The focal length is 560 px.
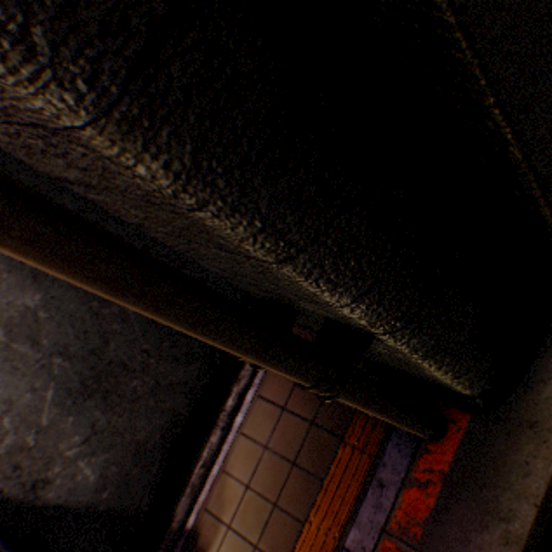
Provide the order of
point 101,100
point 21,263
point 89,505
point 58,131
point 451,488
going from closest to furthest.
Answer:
1. point 101,100
2. point 58,131
3. point 451,488
4. point 21,263
5. point 89,505

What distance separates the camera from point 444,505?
3346 millimetres

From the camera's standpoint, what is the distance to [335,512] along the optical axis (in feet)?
12.5

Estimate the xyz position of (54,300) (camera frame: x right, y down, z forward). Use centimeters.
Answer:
(-136, 19, 390)

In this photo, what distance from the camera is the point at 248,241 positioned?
79.9 inches

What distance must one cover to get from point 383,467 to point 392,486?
0.15 meters

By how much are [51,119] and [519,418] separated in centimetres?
297

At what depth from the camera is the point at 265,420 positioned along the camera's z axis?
464 centimetres

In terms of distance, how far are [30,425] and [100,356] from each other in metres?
0.61

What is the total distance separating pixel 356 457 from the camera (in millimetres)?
3915

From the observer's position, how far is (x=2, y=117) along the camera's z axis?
1.94 meters

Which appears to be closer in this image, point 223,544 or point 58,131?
point 58,131

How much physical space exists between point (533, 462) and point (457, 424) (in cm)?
58

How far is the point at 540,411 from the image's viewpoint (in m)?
3.20

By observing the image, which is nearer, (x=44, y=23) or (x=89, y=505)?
(x=44, y=23)

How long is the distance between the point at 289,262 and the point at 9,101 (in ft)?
3.10

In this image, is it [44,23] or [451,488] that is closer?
[44,23]

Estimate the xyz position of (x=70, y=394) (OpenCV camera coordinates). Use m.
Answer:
(-1.35, 0.84, 4.06)

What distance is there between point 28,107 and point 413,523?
3.13m

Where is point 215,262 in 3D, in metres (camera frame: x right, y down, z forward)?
(-0.27, -0.05, 2.84)

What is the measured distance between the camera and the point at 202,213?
1920mm

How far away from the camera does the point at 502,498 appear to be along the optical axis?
3127 mm

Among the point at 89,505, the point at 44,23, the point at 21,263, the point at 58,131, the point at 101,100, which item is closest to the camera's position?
the point at 44,23
